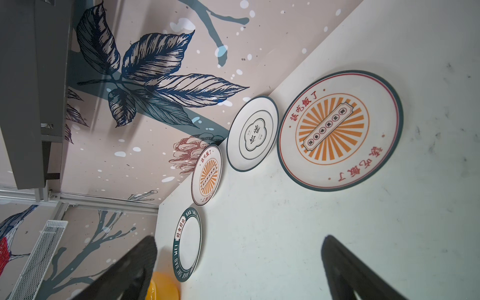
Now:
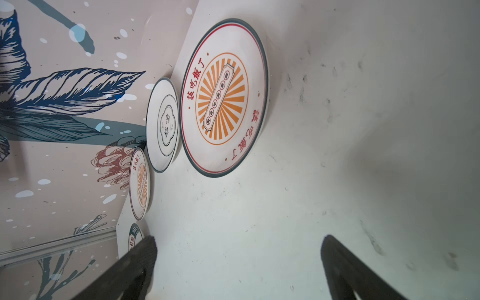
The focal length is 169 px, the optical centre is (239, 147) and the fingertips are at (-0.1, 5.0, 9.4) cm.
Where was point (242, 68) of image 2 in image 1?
[364, 110]
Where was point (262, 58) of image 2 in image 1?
[396, 109]
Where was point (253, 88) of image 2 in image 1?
[375, 129]
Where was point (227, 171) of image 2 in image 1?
[332, 189]
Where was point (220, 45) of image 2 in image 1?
[342, 86]
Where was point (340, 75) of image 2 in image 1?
out of view
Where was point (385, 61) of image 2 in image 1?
out of view
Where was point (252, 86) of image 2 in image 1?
[374, 127]
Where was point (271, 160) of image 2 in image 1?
[383, 191]
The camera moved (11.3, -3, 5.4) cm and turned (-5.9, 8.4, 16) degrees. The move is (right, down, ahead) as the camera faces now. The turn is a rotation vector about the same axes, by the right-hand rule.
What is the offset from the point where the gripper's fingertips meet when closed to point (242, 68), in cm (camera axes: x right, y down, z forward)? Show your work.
Same point in image 1: (364, 110)
Lens distortion: small
Without the rotation = (364, 110) rotated by (5.9, -8.4, -16) degrees = (317, 67)
Shift in x = 317 - 242 = 75 px
Pixels from centre = 317 - 239 = 78 px
Depth = (focal length * move right - pixels from centre * move ahead) / shift = (169 * 11.3 - 78 * 5.4) / 75 = (1909.7 - 421.2) / 75 = 1488.5 / 75 = 19.8 cm
Right of the camera ≈ 0.4 cm
Down from the camera ≈ -8.8 cm
Offset = (right, down, depth) - fingertips = (0.4, -8.8, 19.8) - (-0.1, 5.0, 9.4) = (0.5, -13.8, 10.4) cm
Would the fingertips close on that exact spot? no
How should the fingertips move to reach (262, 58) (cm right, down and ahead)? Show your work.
Same point in image 1: (396, 109)
Lens distortion: small
Without the rotation = (396, 109) rotated by (5.9, -8.4, -16) degrees = (343, 60)
Shift in x = 343 - 262 = 81 px
Pixels from centre = 343 - 239 = 104 px
Depth = (focal length * move right - pixels from centre * move ahead) / shift = (169 * 11.3 - 104 * 5.4) / 81 = (1909.7 - 561.6) / 81 = 1348.1 / 81 = 16.6 cm
Right of the camera ≈ 2.3 cm
Down from the camera ≈ -8.3 cm
Offset = (right, down, depth) - fingertips = (2.3, -8.3, 16.6) - (-0.1, 5.0, 9.4) = (2.4, -13.3, 7.2) cm
Would the fingertips close on that exact spot? no
